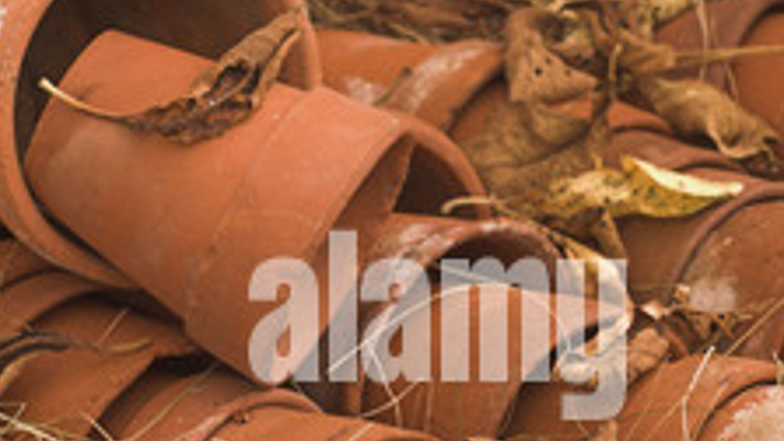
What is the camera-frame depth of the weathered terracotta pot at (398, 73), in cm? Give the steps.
Edge pixels: (320, 61), (501, 74)
Real span across the line of sight ≈ 29.4 cm
Span in pixels = √((501 - 320)² + (74 - 61)²) = 181 px
Focal length ≈ 2040 px
Distance from the camera = focal length × real span / span in pixels = 2040 × 29.4 / 181 = 331.4 cm
